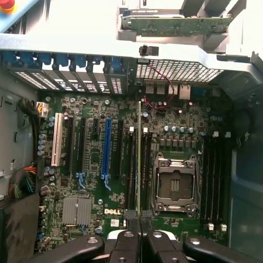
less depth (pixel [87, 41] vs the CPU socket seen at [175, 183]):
pixel [87, 41]
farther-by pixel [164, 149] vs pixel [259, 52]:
0.137 meters
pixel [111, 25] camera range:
0.389 meters
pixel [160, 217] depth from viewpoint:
0.354 meters
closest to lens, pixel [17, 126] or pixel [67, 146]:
pixel [17, 126]
